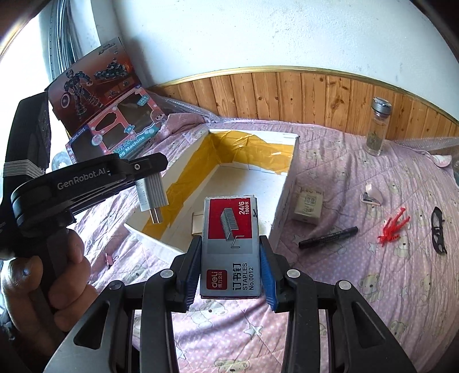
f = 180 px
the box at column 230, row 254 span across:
3.6 centimetres
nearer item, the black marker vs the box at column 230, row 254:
the box
